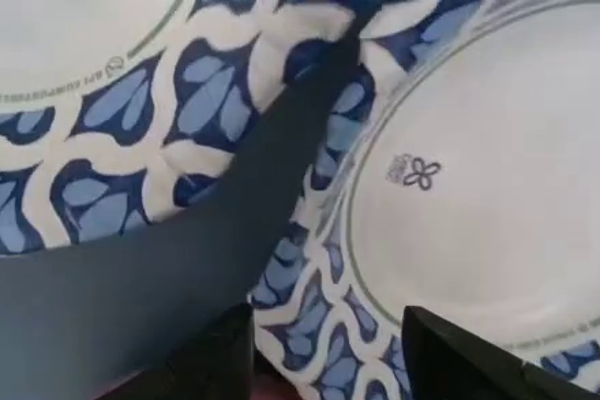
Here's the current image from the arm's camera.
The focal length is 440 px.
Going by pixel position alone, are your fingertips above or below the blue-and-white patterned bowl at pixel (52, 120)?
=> Below.
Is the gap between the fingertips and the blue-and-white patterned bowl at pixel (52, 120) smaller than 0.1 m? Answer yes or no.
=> Yes.
